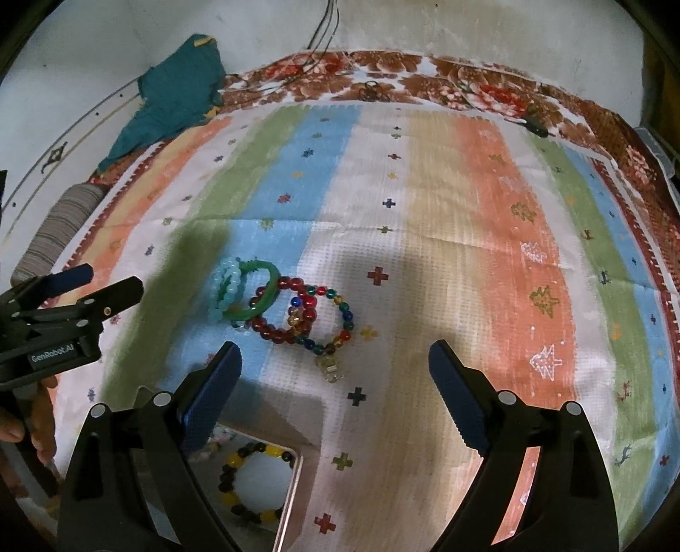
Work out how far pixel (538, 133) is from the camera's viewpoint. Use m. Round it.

I'd say 0.42 meters.

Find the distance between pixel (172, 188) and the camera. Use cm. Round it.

It's about 41 centimeters away.

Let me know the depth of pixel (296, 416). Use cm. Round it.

20 centimeters from the camera.

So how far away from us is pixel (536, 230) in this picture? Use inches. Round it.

That's 11 inches.

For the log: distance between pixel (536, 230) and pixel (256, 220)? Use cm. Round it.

Estimated: 37 centimeters.

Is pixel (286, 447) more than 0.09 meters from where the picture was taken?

yep

